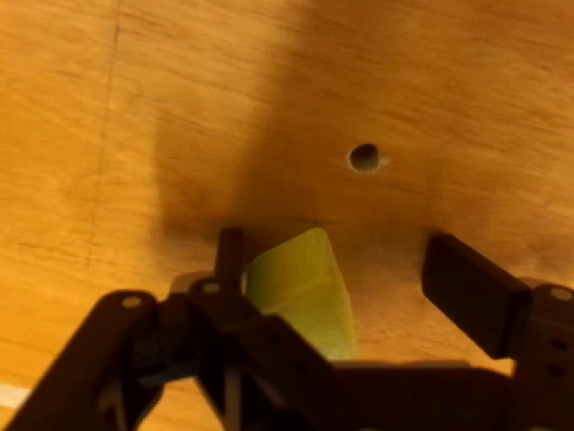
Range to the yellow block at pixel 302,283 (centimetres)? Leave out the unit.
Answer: 13.9
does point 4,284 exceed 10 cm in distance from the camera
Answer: yes
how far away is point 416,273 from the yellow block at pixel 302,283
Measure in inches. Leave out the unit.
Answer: 1.8
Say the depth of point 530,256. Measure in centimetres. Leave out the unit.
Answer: 15.8
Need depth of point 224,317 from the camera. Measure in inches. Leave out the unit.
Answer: 4.2
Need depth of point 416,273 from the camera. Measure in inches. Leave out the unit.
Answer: 6.4
